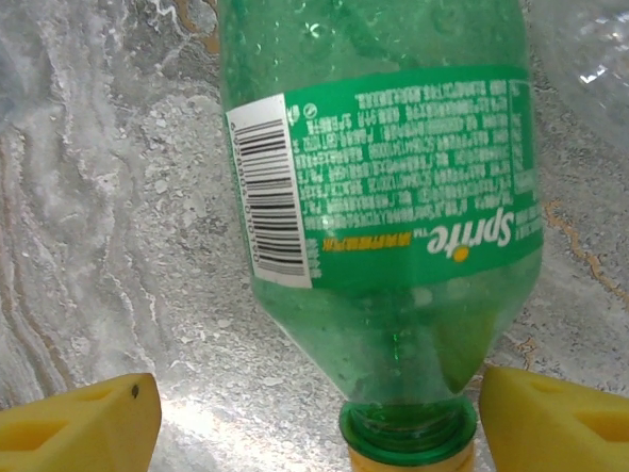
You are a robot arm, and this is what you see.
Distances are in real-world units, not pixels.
Straight-line distance, the spot at (614, 214) to the spot at (78, 42): 16.4 cm.
The camera is separated from the spot at (28, 152) by 13.0 cm.
Measured from the camera, the spot at (614, 214) is 11.2 cm away.
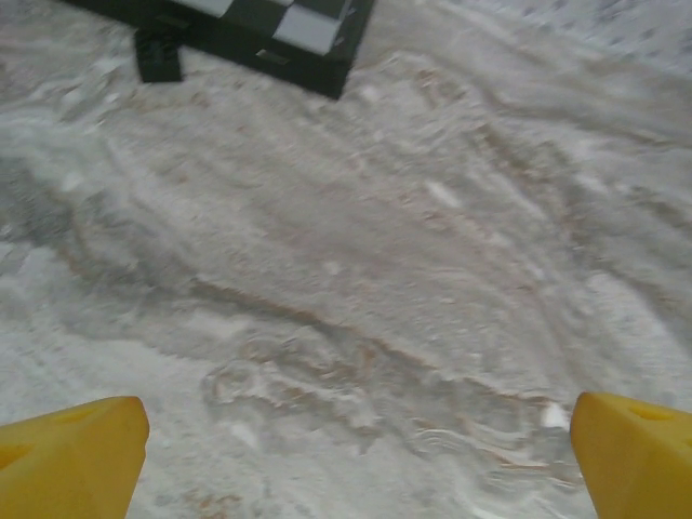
Straight-line distance, the spot at (560, 24) to the spot at (503, 97): 18.0 cm.
The camera is separated from the spot at (560, 24) by 49.3 cm.
Measured from the camera, the spot at (265, 218) is 29.2 cm away.
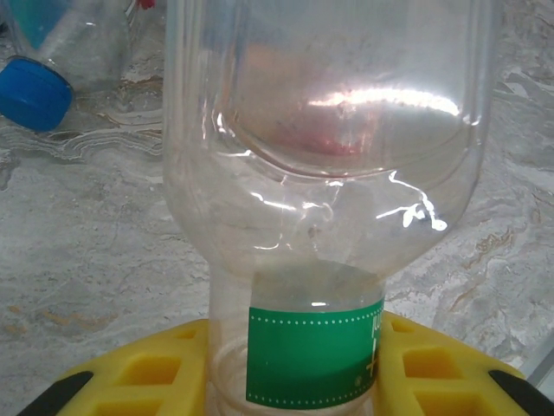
Straight-line distance, the spot at (475, 310) to the spot at (74, 165): 29.1 cm.
The camera is separated from the spot at (475, 310) by 25.5 cm.
Measured from the camera, the spot at (74, 165) is 19.1 cm away.
